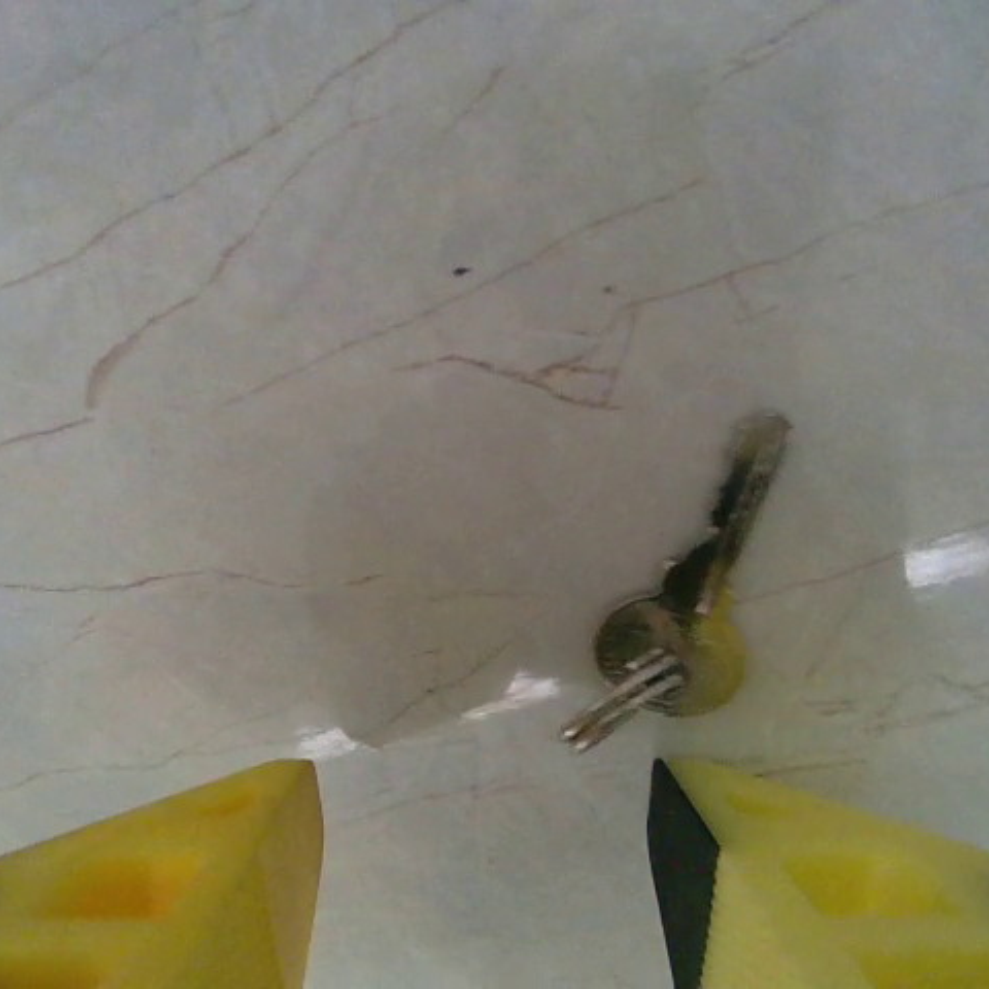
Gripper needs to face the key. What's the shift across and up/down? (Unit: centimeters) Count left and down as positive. (-2.0, -1.9)
